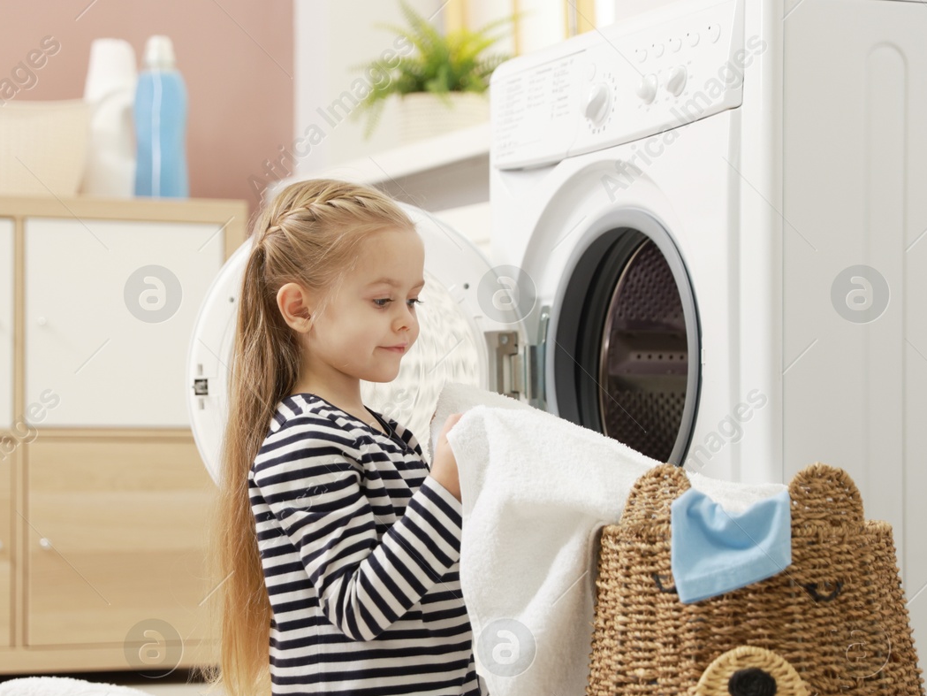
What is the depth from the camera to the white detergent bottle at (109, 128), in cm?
538.5
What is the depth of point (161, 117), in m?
5.381
